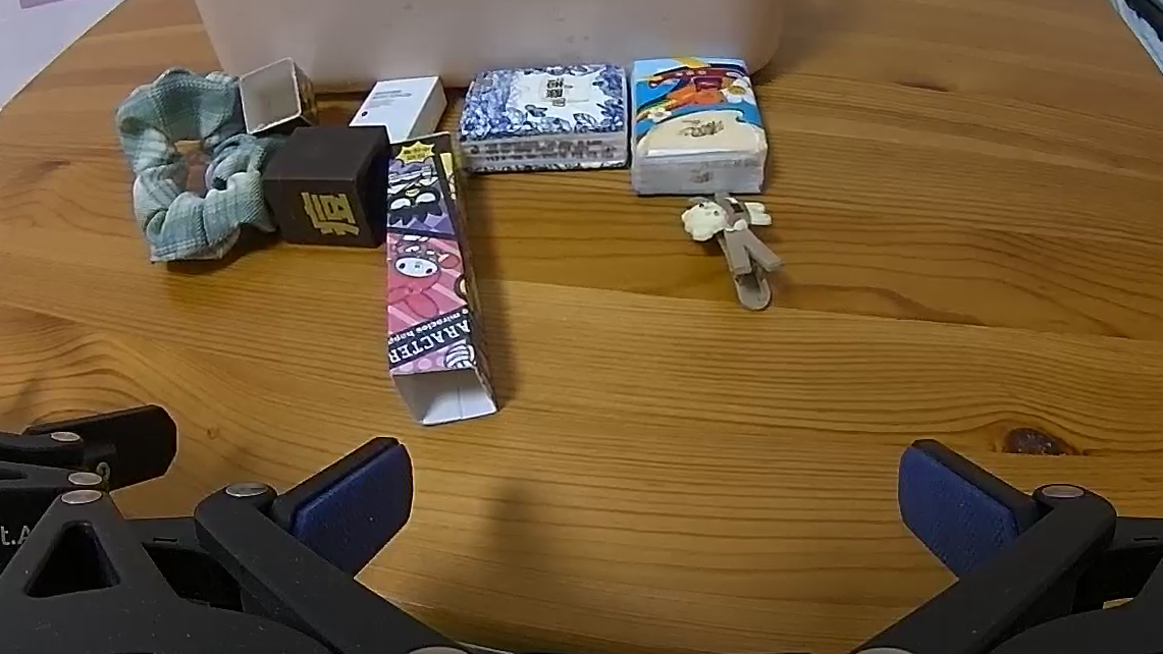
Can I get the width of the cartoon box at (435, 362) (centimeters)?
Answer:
~2.6 centimeters
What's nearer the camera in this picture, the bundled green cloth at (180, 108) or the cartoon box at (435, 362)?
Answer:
The cartoon box
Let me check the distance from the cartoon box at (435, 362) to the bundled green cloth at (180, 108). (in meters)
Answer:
~0.178 meters
